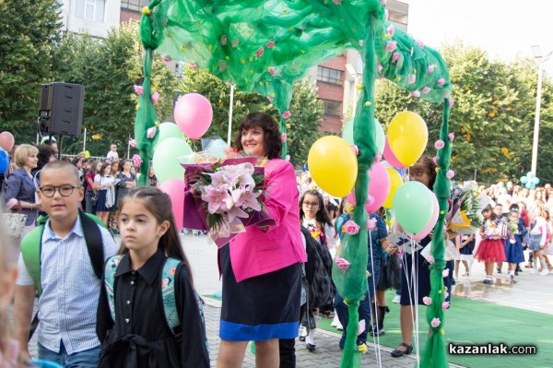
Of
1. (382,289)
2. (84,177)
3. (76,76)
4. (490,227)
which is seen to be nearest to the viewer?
(382,289)

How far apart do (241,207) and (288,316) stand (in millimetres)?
828

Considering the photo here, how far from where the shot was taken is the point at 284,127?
6648 millimetres

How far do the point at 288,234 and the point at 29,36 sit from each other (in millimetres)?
21715

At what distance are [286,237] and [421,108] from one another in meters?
30.7

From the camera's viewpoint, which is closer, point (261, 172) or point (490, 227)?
point (261, 172)

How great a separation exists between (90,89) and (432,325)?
2744 centimetres

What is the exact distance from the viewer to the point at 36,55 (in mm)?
22375

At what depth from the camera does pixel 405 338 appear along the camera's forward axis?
616 centimetres

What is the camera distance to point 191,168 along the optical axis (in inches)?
141

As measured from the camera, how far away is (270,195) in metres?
3.69

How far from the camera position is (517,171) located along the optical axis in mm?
41625

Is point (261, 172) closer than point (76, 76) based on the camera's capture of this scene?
Yes

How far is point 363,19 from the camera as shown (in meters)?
4.37

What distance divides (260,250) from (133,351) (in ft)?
4.28

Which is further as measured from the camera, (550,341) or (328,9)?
(550,341)

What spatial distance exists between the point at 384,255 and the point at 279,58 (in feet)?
8.36

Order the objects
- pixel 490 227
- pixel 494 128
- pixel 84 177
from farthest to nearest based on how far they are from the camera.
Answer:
pixel 494 128
pixel 84 177
pixel 490 227

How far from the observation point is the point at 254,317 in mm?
3674

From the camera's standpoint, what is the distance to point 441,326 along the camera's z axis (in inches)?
211

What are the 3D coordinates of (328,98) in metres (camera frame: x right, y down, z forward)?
(4.04, -6.65, 46.22)

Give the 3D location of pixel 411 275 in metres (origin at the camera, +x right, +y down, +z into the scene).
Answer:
(1.35, 0.91, 5.95)

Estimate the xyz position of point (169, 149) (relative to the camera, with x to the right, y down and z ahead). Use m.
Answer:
(-0.82, -0.26, 4.53)
